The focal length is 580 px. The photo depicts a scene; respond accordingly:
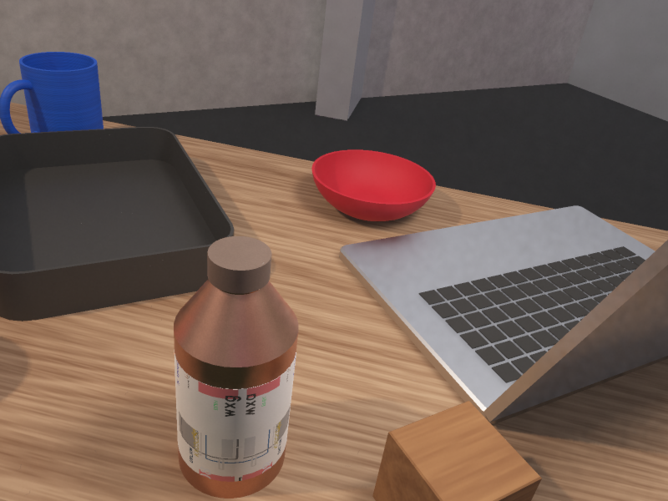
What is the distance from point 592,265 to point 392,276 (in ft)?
0.69

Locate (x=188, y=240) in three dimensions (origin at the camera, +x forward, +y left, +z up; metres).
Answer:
(0.537, 0.135, 0.010)

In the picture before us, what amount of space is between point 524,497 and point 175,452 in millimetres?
198

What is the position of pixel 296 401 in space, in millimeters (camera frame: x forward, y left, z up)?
(389, 25, -102)

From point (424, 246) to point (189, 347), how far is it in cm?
32.9

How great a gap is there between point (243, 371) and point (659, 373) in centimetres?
35.6

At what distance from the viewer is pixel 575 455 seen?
37.8 centimetres

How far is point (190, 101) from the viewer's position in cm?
274.2

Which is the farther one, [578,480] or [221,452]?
[578,480]

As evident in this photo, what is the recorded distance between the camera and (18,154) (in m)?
0.61

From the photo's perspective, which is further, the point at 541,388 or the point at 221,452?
the point at 541,388

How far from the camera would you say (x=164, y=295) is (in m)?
0.47

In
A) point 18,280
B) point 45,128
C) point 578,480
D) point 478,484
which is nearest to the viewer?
point 478,484

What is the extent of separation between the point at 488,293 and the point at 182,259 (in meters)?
0.26

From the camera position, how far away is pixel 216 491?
32.0 centimetres

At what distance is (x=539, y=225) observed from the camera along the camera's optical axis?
2.061ft

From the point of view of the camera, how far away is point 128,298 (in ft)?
1.48

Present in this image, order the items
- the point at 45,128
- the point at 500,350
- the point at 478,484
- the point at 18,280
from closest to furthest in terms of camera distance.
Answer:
the point at 478,484 < the point at 18,280 < the point at 500,350 < the point at 45,128

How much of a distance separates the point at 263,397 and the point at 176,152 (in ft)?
1.37

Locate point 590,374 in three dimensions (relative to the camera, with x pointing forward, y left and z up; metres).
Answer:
(0.394, -0.175, -0.085)

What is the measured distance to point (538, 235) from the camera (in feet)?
1.99

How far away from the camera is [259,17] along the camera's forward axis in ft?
8.88
